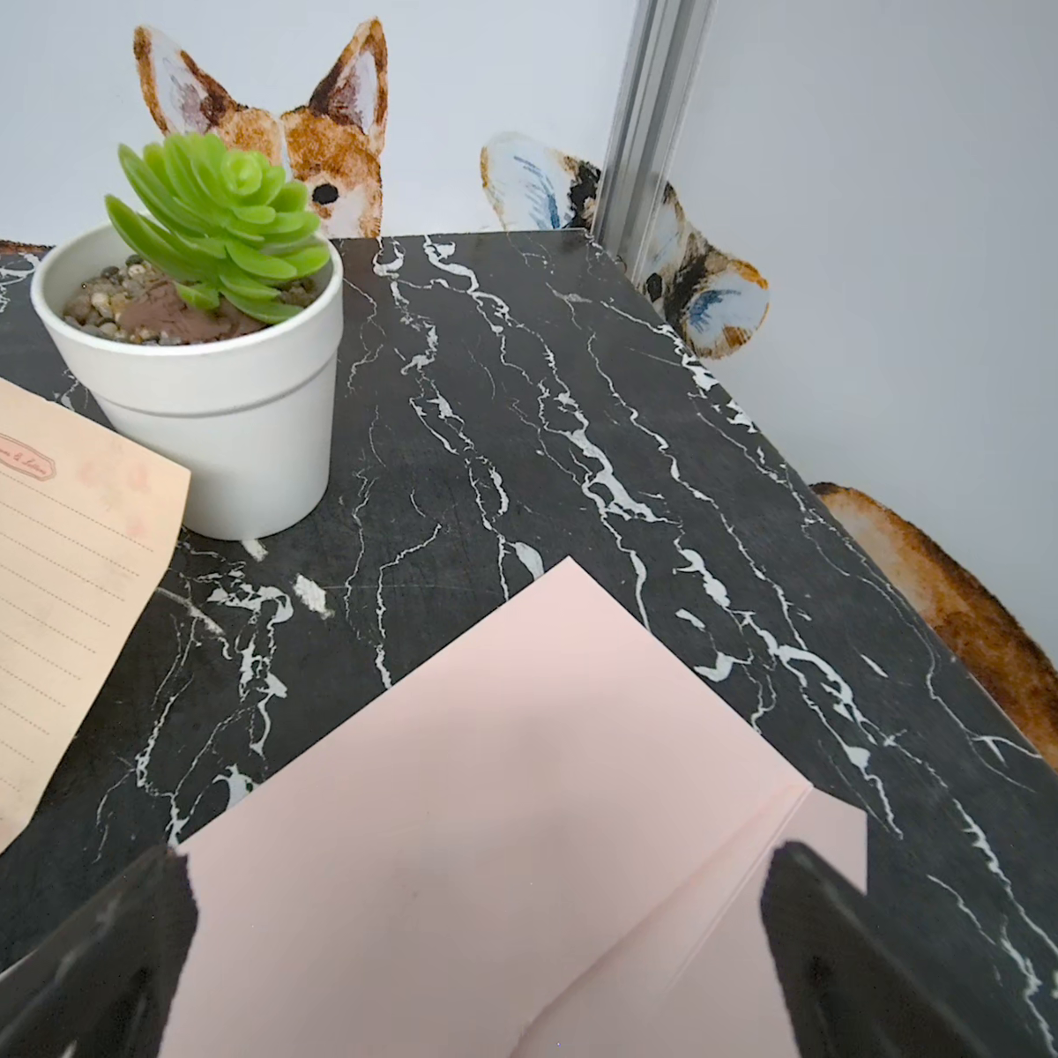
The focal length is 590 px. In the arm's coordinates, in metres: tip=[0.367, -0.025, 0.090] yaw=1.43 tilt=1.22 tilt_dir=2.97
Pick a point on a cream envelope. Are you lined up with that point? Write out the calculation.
Cream envelope: pixel (483, 879)
Where the gripper would land, going straight down: (457, 969)
Error right in the picture ≈ 0.006 m
Error up in the picture ≈ 0.020 m
Picture right, in the arm's axes = (cos(yaw), sin(yaw)) = (cos(1.43), sin(1.43)) = (0.140, 0.990)
Picture up, in the arm's axes = (-sin(yaw), cos(yaw)) = (-0.990, 0.140)
Move = error right × picture right + error up × picture up = 0.006 × (0.140, 0.990) + 0.020 × (-0.990, 0.140) = (-0.019, 0.009) m
Goal = tip + move = (0.367, -0.025) + (-0.019, 0.009) = (0.348, -0.016) m
Length of the move = √((-0.019)² + 0.009²) = 0.021 m
Lined up (within 0.02 m)? 0.021 ≥ 0.02, so no
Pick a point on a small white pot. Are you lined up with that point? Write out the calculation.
Small white pot: pixel (225, 406)
Where the gripper would land, going straight down: (457, 969)
Error right in the picture ≈ -0.077 m
Error up in the picture ≈ 0.119 m
Picture right, in the arm's axes = (cos(yaw), sin(yaw)) = (cos(1.43), sin(1.43)) = (0.140, 0.990)
Picture up, in the arm's axes = (-sin(yaw), cos(yaw)) = (-0.990, 0.140)
Move = error right × picture right + error up × picture up = -0.077 × (0.140, 0.990) + 0.119 × (-0.990, 0.140) = (-0.129, -0.060) m
Goal = tip + move = (0.367, -0.025) + (-0.129, -0.060) = (0.238, -0.085) m
Length of the move = √((-0.129)² + (-0.060)²) = 0.142 m
Lined up (within 0.02 m)? 0.142 ≥ 0.02, so no
